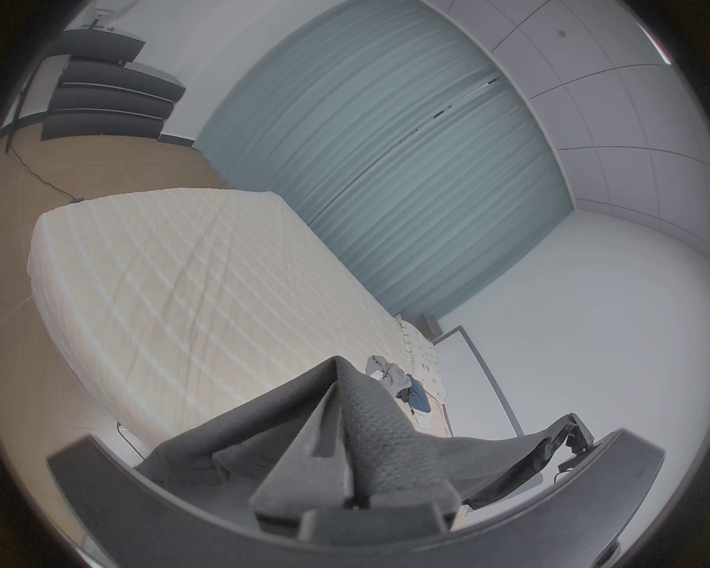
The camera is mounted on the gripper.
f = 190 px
Query: I'd like the distance from the camera to the spot at (200, 301).
Options: 42 cm | 75 cm
Result: 42 cm
Query: What's the distance from my viewpoint to the spot at (426, 254)?
Options: 178 cm | 269 cm | 407 cm
Result: 178 cm
Query: What's the depth of the spot at (244, 132) in this frame?
Options: 139 cm | 81 cm
Result: 139 cm
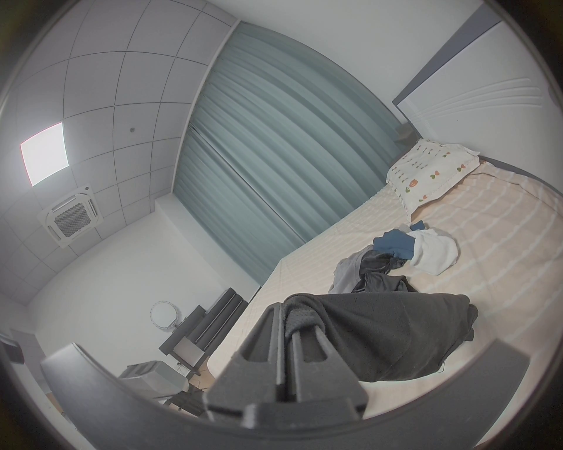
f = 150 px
Query: I'd like the distance from the camera to the spot at (327, 107).
Options: 78 cm | 121 cm
Result: 121 cm
Query: What's the distance from my viewpoint to the spot at (290, 122)?
Options: 141 cm | 64 cm
Result: 141 cm
Query: What's the depth of the spot at (324, 107) in this frame?
Options: 122 cm | 32 cm | 16 cm | 63 cm
Result: 122 cm
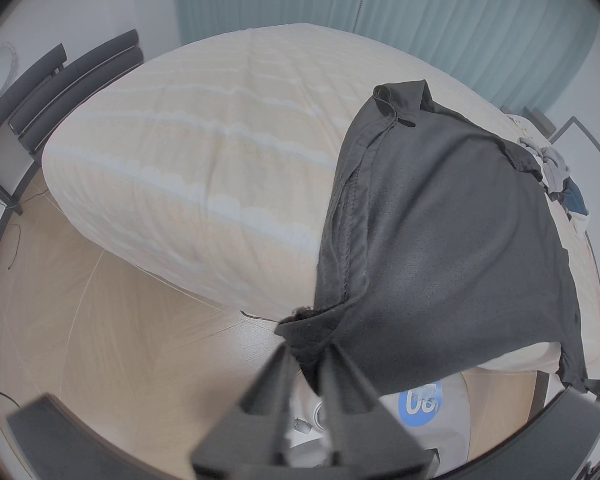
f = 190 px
Query: I'd like the distance from the camera to the spot at (207, 407).
Options: 35 cm | 7 cm | 16 cm | 3 cm
Result: 35 cm
Query: What's the distance from my viewpoint to the spot at (155, 247)?
Options: 15 cm | 34 cm
Result: 15 cm
Query: What's the depth of the spot at (445, 149) in this frame?
Options: 9 cm | 18 cm
Result: 18 cm
